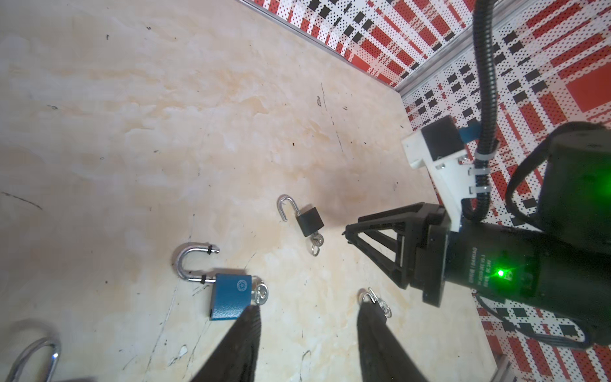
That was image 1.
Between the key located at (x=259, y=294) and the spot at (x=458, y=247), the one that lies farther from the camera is the key located at (x=259, y=294).
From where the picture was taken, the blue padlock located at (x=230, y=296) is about 20.8 centimeters away.
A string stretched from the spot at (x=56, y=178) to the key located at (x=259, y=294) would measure 19.2 centimeters.
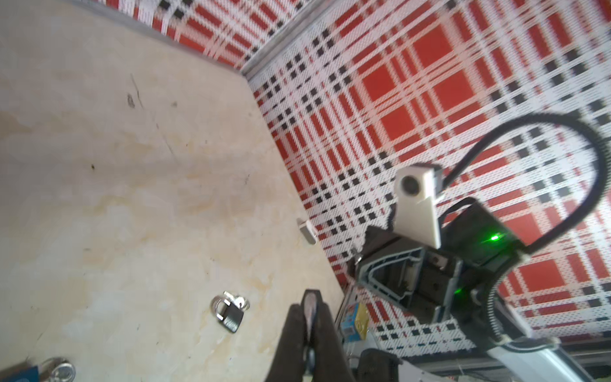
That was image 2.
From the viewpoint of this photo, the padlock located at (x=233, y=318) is 33.9 centimeters away.
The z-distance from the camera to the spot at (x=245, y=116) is 60.1 centimeters.
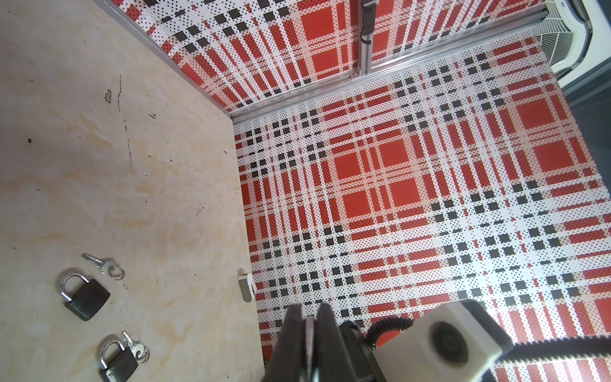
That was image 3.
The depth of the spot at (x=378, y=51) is 63.2 centimeters.
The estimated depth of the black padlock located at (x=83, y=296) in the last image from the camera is 25.3 centimeters.
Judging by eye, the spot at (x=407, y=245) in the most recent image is 61.8 centimeters from the camera.
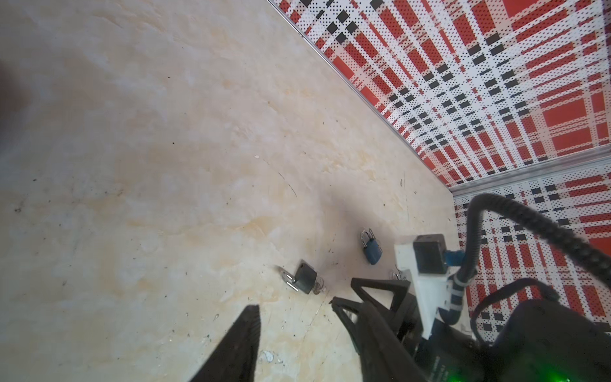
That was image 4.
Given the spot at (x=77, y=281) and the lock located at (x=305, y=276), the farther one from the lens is the lock located at (x=305, y=276).
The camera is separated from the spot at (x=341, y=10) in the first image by 49.5 centimeters.
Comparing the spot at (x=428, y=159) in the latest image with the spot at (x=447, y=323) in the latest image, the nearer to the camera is the spot at (x=447, y=323) in the latest image.
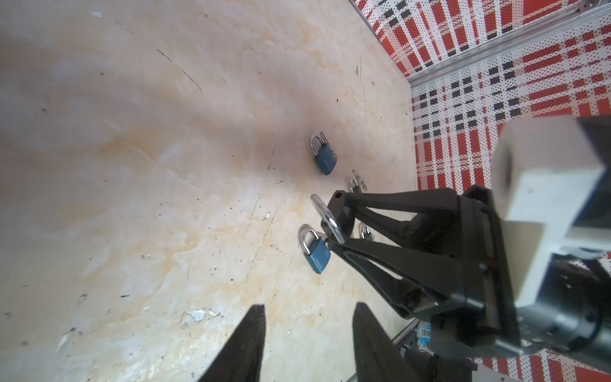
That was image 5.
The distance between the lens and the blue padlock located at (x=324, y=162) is 35.4 centimeters.
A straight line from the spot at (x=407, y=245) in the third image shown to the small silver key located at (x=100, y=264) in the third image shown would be 64.1 centimeters long.
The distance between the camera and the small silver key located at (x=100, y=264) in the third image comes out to 28.4 centimeters.
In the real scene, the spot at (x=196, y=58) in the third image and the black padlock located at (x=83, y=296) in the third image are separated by 52.0 centimeters, point to point.
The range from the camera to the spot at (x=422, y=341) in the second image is 67.8 centimeters.
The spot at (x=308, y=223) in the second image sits 61.0 centimeters from the camera.
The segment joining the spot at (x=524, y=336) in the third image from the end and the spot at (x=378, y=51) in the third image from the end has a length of 78.0 centimeters.
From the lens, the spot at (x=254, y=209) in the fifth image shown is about 26.6 centimeters away.
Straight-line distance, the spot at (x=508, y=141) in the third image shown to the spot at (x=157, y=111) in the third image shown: 85.3 centimeters.
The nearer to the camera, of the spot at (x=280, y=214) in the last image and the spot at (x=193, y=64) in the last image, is the spot at (x=193, y=64) in the last image.
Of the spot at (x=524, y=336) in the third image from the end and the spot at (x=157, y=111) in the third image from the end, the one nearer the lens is the spot at (x=157, y=111) in the third image from the end.
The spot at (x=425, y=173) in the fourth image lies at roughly 74.3 centimeters from the camera.
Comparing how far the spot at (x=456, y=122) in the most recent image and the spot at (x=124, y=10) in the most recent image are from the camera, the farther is the spot at (x=456, y=122) in the most recent image.
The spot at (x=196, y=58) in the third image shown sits 55.9 centimeters from the camera.
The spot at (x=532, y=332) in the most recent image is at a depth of 13.1 centimeters.
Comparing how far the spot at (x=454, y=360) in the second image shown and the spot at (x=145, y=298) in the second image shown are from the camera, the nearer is the spot at (x=145, y=298) in the second image shown.
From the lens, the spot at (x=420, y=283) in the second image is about 22.6 centimeters away.
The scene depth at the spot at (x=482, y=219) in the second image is 26.0 centimeters.
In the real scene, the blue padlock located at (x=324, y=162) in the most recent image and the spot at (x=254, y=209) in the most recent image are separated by 14.2 centimeters, point to point.
